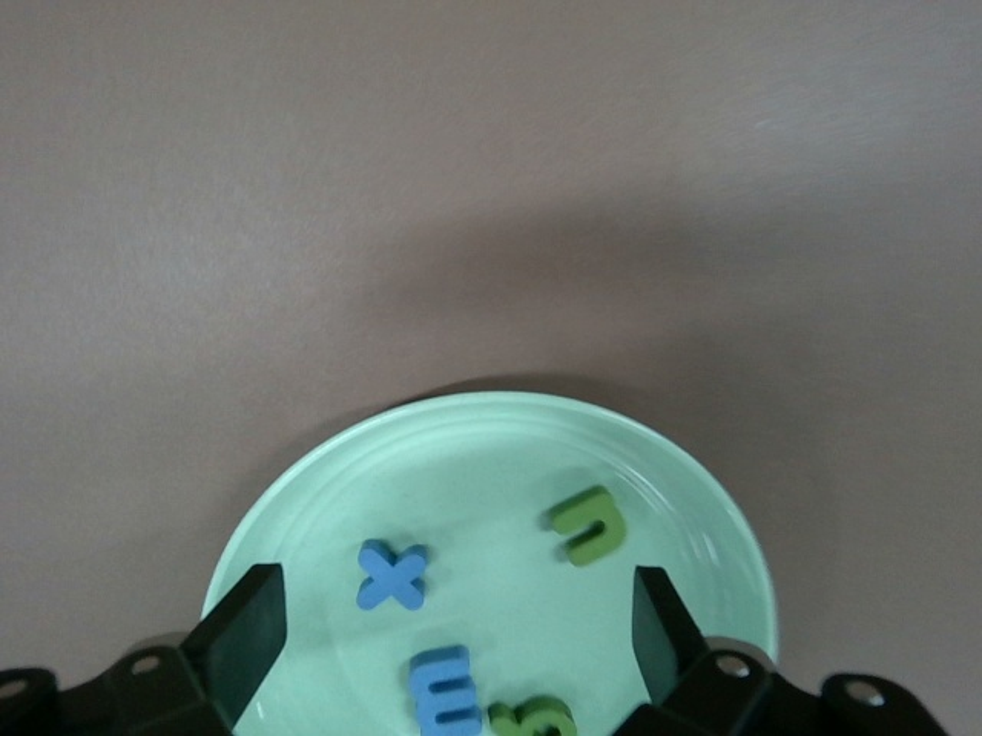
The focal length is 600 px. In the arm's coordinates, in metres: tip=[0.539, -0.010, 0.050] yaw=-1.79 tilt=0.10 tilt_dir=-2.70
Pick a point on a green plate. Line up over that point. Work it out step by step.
Green plate: at (461, 460)
Where the gripper would land: (458, 519)
Offset right in the picture ~ 0.001 m
Offset up in the picture ~ 0.023 m
Picture right, in the arm's axes = (cos(yaw), sin(yaw)) = (cos(-1.79), sin(-1.79)) = (-0.217, -0.976)
Picture up, in the arm's axes = (-sin(yaw), cos(yaw)) = (0.976, -0.217)
Move = offset right * picture right + offset up * picture up = 0.001 * (-0.217, -0.976) + 0.023 * (0.976, -0.217) = (0.022, -0.006) m
New position = tip + move = (0.539, -0.010) + (0.022, -0.006) = (0.561, -0.016) m
Length of the move = sqrt(0.022**2 + (-0.006)**2) = 0.023 m
Already lined up (within 0.02 m)? 0.023 >= 0.02, so no
